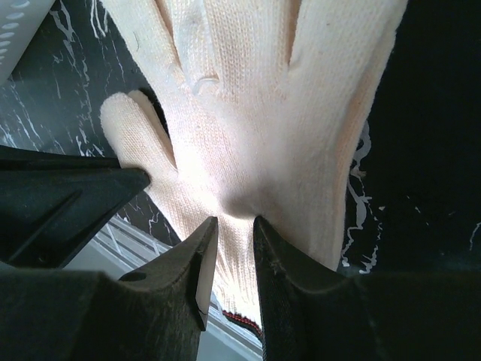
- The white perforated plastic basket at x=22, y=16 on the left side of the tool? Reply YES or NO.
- YES
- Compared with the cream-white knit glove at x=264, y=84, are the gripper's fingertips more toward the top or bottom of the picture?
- bottom
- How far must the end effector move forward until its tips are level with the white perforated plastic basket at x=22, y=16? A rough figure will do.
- 0.10 m
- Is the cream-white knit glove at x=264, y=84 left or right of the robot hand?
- right
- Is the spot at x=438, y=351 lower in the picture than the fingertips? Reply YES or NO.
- YES
